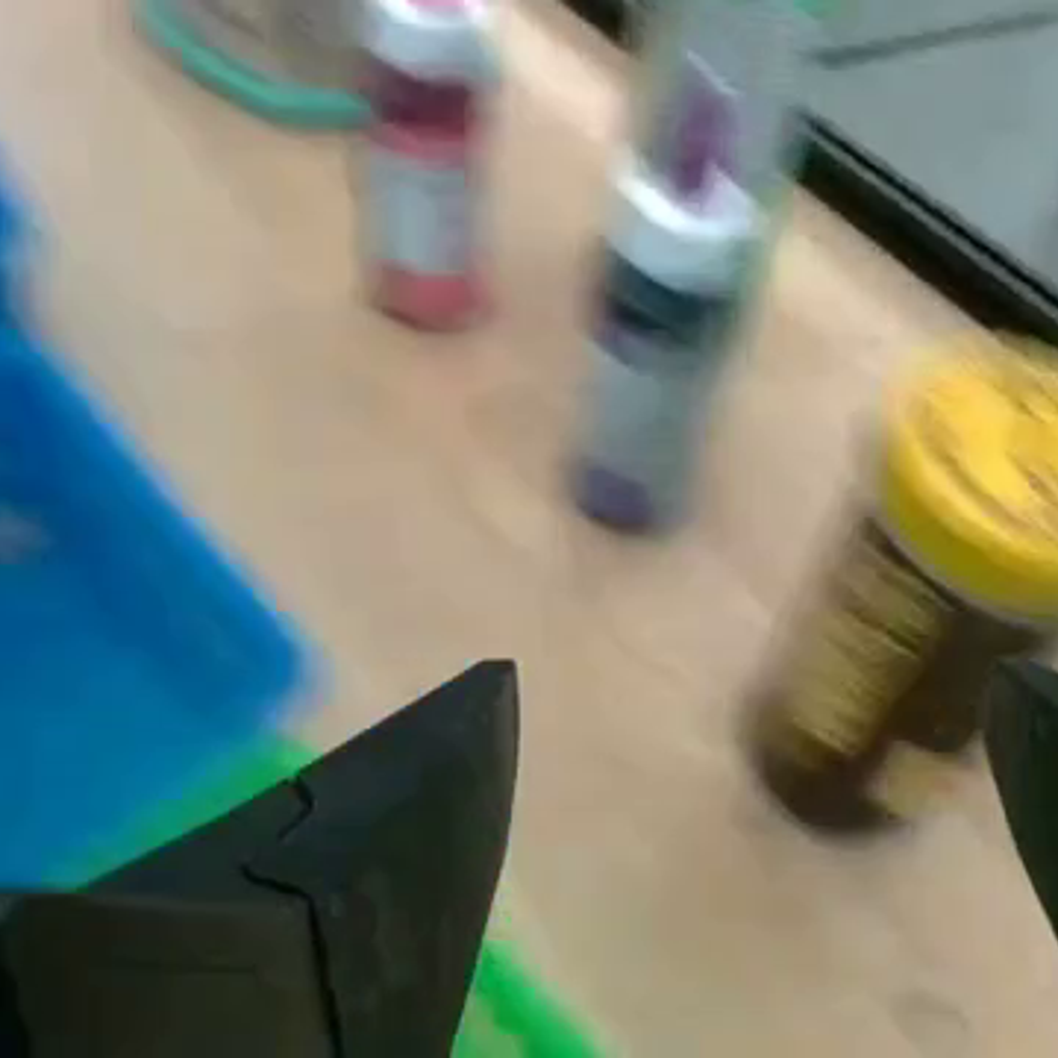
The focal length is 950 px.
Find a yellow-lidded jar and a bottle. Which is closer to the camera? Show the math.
Yellow-lidded jar: pixel (1027, 509), depth ≈ 14.0 cm
Bottle: pixel (421, 251), depth ≈ 28.1 cm
Comparison: 14.0 < 28.1
Answer: yellow-lidded jar
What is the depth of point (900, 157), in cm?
214.7
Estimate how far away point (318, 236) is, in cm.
32.1
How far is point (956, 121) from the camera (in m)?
2.284
